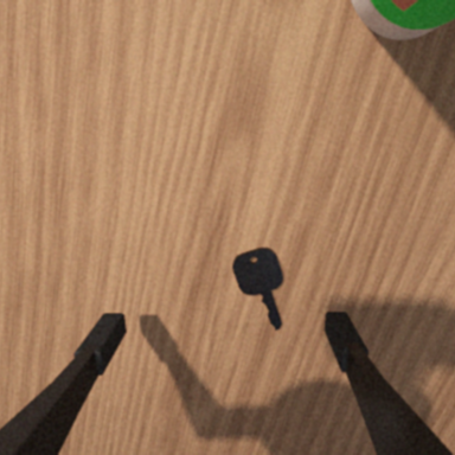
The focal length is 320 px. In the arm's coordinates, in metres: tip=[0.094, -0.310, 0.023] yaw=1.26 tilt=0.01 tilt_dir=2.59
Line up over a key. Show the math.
Key: pixel (260, 277)
Spot straight below the gripper: (227, 297)
Offset right in the image ≈ 0.018 m
Offset up in the image ≈ 0.014 m
Image right, in the arm's axes = (cos(yaw), sin(yaw)) = (cos(1.26), sin(1.26)) = (0.306, 0.952)
Image up, in the arm's axes = (-sin(yaw), cos(yaw)) = (-0.952, 0.306)
Move = offset right * image right + offset up * image up = 0.018 * (0.306, 0.952) + 0.014 * (-0.952, 0.306) = (-0.008, 0.021) m
New position = tip + move = (0.094, -0.310) + (-0.008, 0.021) = (0.086, -0.289) m
Length of the move = sqrt((-0.008)^2 + 0.021^2) = 0.022 m
Lined up to begin with (within 0.02 m)? 0.022 >= 0.02, so no
